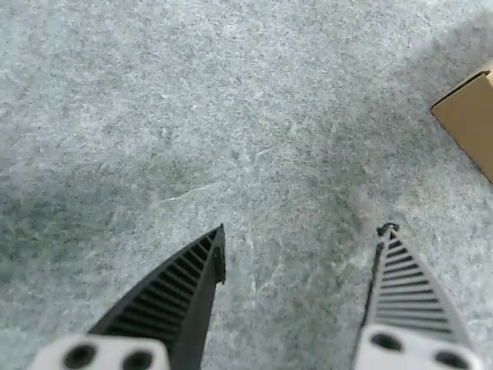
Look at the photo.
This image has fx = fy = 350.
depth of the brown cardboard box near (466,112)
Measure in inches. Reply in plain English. Looks like 9.9 inches.
